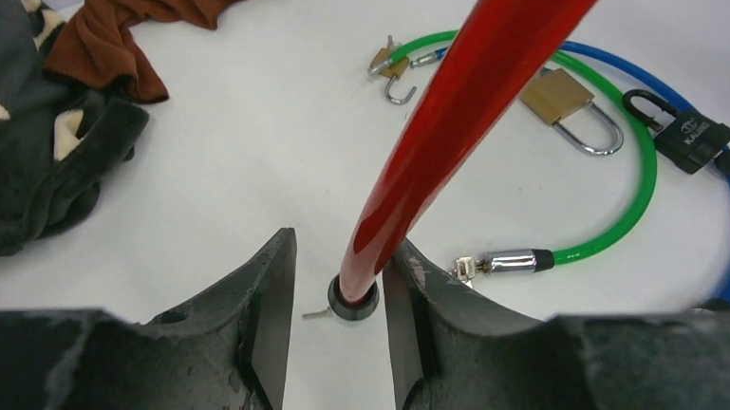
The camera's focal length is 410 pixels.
Q1. need to line the fingers up with the black padlock at pixel (x=694, y=139), which way, left or right?
A1. right

Q2. what's the forward distance to the black padlock at pixel (x=694, y=139) from the fingertips along the approach axis
A2. about 20.6 cm

